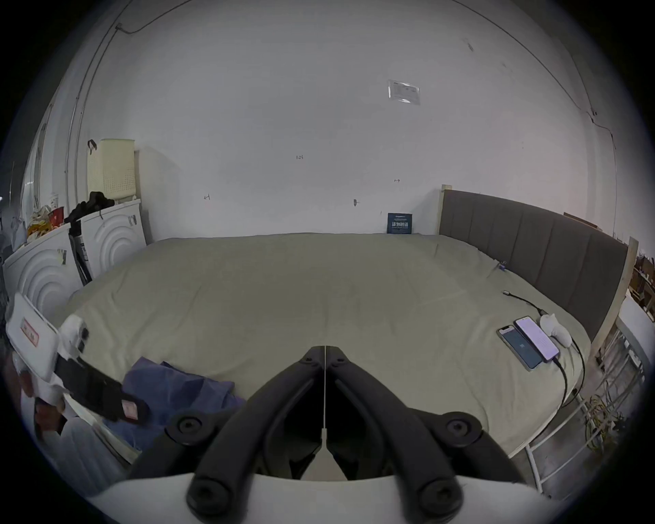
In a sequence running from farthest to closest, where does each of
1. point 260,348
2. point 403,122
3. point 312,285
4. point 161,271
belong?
point 403,122
point 161,271
point 312,285
point 260,348

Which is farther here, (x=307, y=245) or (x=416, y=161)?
(x=416, y=161)

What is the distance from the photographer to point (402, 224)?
1.22m

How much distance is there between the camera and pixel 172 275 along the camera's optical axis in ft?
1.93

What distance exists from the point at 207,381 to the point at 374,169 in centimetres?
123.9

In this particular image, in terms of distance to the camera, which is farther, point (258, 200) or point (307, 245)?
point (258, 200)

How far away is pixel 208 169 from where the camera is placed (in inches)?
40.34

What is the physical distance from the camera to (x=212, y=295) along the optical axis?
484 millimetres

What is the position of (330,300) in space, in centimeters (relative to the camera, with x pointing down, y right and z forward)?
(9.7, 0.7, 48.4)

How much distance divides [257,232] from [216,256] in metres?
0.46

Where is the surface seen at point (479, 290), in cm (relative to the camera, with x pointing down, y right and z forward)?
(9.0, 47.8, 48.4)

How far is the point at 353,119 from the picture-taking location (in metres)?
0.96

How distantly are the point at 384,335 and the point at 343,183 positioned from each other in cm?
97.5

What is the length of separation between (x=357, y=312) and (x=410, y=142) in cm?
114.7

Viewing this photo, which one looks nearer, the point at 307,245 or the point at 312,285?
the point at 312,285

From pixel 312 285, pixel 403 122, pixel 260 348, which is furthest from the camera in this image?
pixel 403 122

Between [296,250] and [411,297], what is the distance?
0.53 metres

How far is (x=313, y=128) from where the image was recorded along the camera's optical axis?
3.207 feet

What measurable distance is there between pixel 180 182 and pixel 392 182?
145.2cm

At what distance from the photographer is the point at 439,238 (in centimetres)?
100.0

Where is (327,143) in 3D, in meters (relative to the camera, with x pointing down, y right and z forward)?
(-0.709, -0.002, 1.016)

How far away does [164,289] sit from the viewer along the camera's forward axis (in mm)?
490

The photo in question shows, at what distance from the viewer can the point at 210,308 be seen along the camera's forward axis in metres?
0.43
